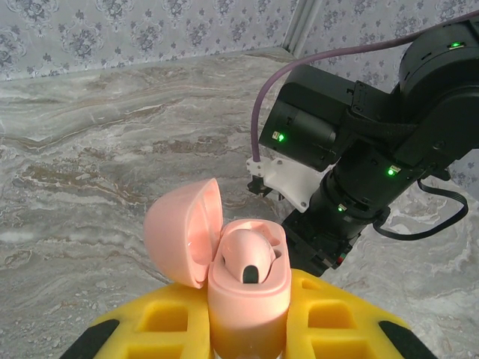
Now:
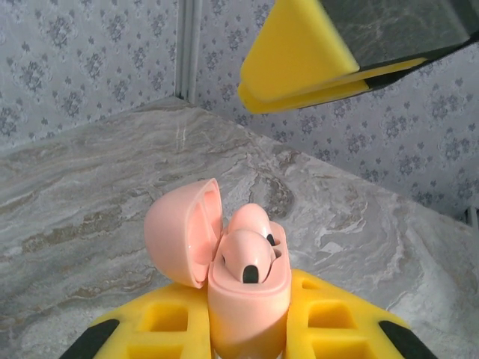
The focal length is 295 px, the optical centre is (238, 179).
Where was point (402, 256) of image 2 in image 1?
[466, 258]
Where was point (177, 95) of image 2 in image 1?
[285, 47]
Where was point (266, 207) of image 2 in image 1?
hidden
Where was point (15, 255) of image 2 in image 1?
[148, 152]
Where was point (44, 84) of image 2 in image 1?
[182, 11]
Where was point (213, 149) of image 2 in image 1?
hidden
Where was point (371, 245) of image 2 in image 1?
[439, 239]
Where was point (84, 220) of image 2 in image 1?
[198, 140]
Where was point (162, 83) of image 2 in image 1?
[275, 32]
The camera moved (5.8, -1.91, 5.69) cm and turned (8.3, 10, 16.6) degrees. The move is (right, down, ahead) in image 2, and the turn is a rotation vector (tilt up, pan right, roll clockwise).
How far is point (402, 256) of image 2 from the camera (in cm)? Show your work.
Same point in image 1: (466, 258)
Lens distortion: small
Corrected for the turn = (466, 258) rotated by (-8.3, -10, -16.6) degrees = (416, 236)
Disparity in y = 236 - 256 = -20 px
Pixels from centre = 236 - 179 = 57 px
Depth = (focal length * move down - pixels from centre * move ahead) / disparity = (295 * (-1.91) - 57 * 5.69) / (-20) = (-563.45 - 324.33) / (-20) = -887.78 / (-20) = 44.4 cm
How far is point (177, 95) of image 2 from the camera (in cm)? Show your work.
Same point in image 1: (285, 47)
Lens distortion: small
Corrected for the turn = (285, 47) rotated by (-8.3, -10, -16.6) degrees = (201, 95)
Disparity in x = 201 - 177 = 24 px
Pixels from centre = 201 - 238 = -37 px
Depth = (focal length * move right - pixels from centre * move ahead) / disparity = (295 * 5.8 - (-37) * 5.69) / 24 = (1711 - (-210.53)) / 24 = 1921.53 / 24 = 80.1 cm
